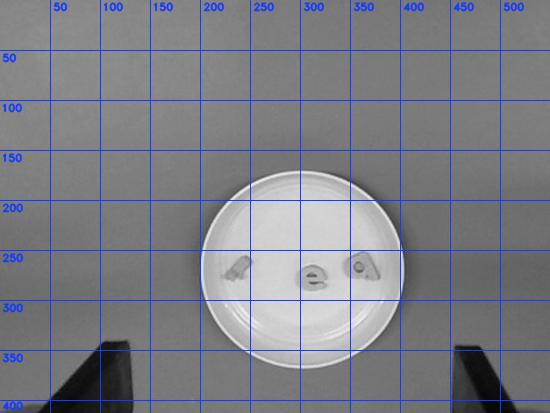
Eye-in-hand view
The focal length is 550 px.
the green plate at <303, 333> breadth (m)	0.200
